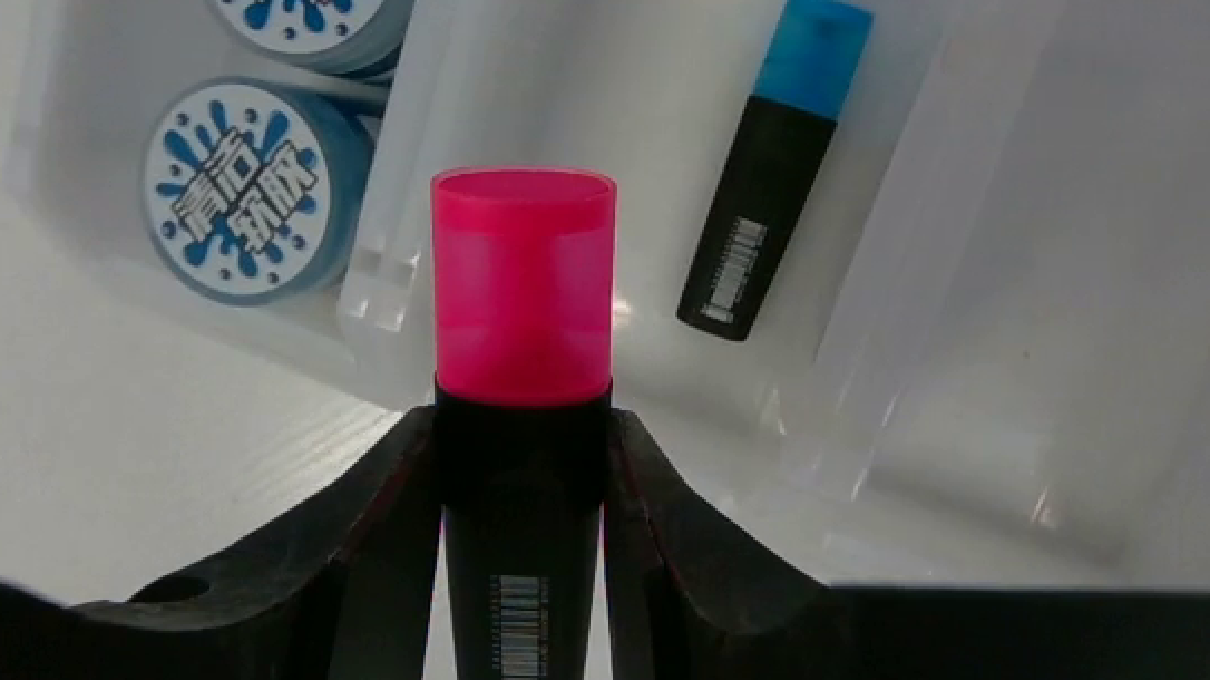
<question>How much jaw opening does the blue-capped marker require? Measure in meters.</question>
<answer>0.027</answer>
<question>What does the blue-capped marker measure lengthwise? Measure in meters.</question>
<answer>0.104</answer>
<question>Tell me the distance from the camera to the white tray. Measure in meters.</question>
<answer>0.260</answer>
